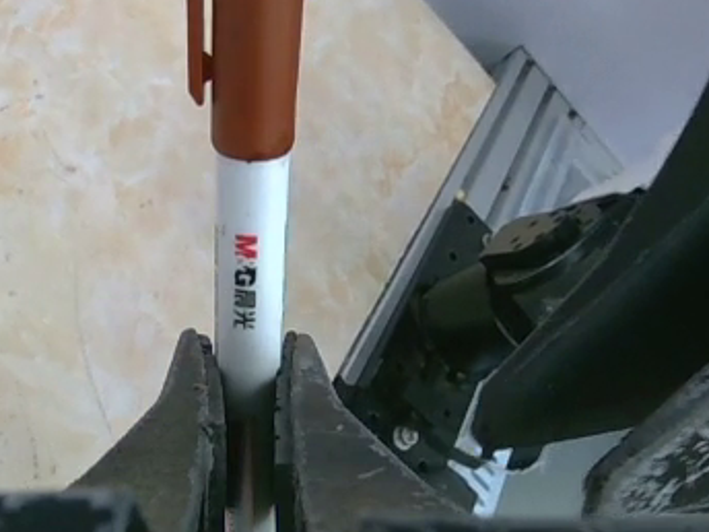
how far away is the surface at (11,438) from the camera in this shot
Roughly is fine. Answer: roughly 32 cm
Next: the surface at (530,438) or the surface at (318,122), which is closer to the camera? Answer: the surface at (530,438)
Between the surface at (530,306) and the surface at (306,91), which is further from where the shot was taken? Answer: the surface at (306,91)
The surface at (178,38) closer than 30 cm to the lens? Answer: no
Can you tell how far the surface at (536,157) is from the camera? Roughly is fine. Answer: roughly 66 cm
